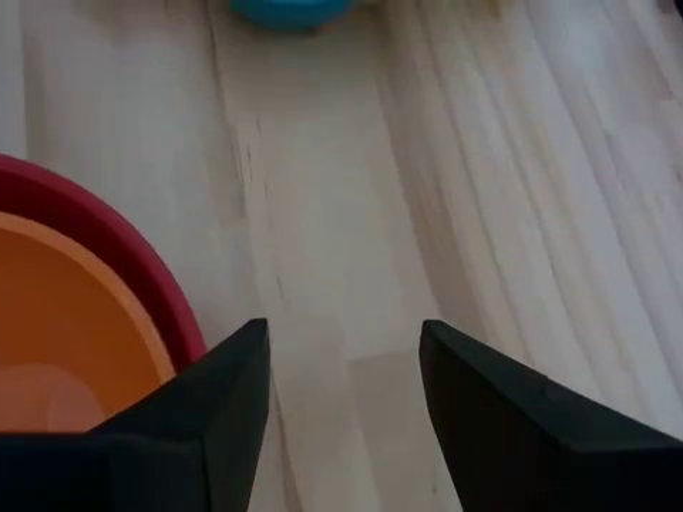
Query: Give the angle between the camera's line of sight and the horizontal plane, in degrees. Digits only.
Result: 71
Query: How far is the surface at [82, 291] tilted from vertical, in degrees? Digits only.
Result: 41
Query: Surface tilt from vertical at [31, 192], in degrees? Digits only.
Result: 44
